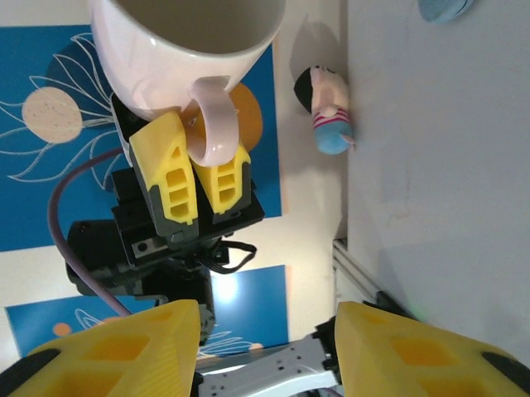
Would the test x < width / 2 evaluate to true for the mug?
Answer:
Yes.
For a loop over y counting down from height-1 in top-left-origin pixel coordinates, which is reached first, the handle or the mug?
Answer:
The handle.
